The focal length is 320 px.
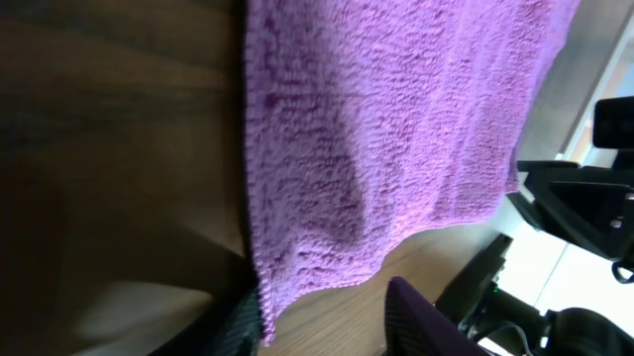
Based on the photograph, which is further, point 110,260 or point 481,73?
point 481,73

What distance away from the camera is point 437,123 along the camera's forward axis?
0.134 metres

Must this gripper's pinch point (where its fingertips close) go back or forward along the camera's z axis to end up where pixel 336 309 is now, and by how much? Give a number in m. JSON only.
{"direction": "forward", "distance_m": 0.058}

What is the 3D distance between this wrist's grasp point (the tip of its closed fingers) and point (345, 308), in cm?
7.5

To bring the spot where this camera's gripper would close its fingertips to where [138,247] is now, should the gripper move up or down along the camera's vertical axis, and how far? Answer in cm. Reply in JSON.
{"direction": "up", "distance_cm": 2.0}

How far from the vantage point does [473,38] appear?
0.131 m

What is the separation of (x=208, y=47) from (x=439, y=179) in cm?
12.4

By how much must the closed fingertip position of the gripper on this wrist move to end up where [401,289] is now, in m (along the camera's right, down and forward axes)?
(0.022, -0.006, -0.014)

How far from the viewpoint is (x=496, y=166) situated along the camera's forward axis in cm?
18.3

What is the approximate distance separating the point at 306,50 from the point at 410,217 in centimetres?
9.8

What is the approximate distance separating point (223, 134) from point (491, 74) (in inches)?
5.52

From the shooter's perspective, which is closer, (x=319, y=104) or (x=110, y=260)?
(x=110, y=260)

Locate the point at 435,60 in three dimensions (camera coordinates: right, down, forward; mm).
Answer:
(42, -43, 116)

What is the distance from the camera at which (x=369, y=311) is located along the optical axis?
19.1 cm

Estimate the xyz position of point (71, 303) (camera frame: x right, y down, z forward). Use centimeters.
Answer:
(-4.7, 2.4, 6.0)

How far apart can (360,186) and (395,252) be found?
0.285 feet

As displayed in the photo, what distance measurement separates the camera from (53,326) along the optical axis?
0.060 meters

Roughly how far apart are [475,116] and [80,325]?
16.8 cm

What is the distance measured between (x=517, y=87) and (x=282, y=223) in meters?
0.156

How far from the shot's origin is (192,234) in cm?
7.5

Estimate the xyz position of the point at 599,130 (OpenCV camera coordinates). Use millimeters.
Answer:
(237, -41, 269)

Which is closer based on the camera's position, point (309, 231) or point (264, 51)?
point (264, 51)

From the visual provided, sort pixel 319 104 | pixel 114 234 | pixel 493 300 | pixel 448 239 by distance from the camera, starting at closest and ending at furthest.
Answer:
1. pixel 114 234
2. pixel 319 104
3. pixel 448 239
4. pixel 493 300

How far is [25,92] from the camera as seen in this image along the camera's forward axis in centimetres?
4.4

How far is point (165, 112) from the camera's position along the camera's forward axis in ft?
0.194

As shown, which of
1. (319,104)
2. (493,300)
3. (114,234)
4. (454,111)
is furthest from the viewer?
(493,300)

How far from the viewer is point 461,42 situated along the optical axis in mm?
126
